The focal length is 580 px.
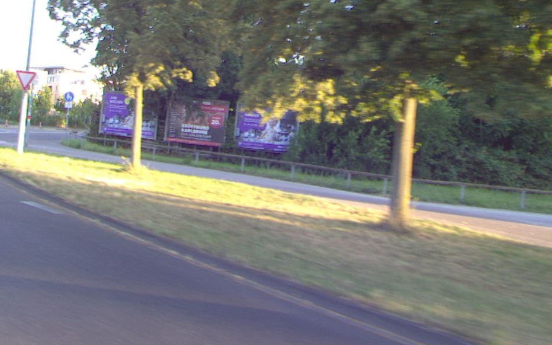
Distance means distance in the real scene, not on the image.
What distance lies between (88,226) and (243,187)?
10026mm

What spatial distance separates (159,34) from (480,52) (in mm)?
9102

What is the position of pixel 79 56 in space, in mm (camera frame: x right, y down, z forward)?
(-6491, -3667, 18573)

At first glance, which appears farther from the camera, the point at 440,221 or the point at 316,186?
the point at 316,186

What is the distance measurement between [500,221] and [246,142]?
19251 millimetres

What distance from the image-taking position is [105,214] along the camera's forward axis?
9287 millimetres

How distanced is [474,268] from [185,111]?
27.0 m

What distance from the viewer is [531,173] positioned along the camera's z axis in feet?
110

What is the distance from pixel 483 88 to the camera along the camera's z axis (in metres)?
8.83

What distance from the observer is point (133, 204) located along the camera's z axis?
35.6 ft

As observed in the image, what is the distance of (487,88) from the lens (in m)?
8.73

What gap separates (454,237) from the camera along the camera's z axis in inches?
512

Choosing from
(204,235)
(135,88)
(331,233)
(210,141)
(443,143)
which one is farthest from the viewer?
(210,141)

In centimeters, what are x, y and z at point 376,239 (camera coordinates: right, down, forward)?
(189, 123, 1145)

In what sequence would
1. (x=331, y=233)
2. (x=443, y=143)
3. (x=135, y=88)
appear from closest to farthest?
1. (x=331, y=233)
2. (x=135, y=88)
3. (x=443, y=143)

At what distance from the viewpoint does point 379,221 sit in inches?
561

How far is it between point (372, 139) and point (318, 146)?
9.82ft

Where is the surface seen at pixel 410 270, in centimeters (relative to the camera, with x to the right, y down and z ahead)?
(188, 132, 859)

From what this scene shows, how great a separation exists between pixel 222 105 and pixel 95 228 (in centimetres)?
2669

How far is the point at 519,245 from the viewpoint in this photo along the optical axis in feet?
42.5

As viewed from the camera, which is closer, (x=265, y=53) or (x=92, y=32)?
(x=265, y=53)

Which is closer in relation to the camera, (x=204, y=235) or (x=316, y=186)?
(x=204, y=235)

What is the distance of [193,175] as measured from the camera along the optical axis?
2028 cm
